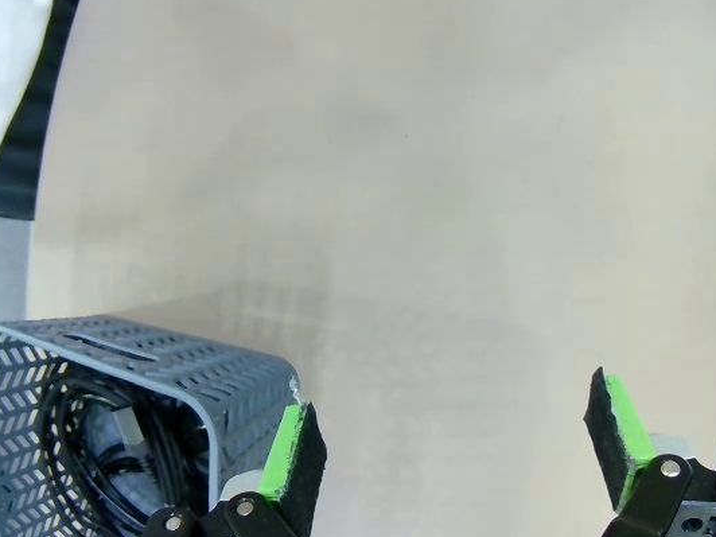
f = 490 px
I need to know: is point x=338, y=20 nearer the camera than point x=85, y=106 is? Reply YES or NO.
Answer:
YES
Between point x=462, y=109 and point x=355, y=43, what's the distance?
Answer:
0.088 m
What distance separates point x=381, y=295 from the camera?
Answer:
0.313 m
